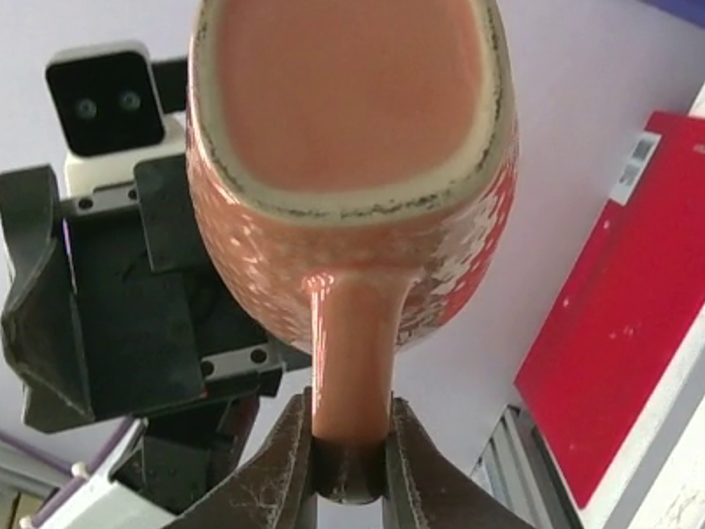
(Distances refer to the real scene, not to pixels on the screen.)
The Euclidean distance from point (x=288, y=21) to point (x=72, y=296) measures 7.0 inches.
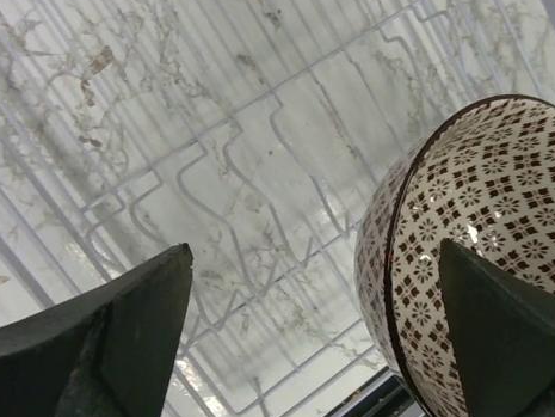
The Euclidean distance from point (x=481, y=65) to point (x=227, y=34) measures 8.1 inches.
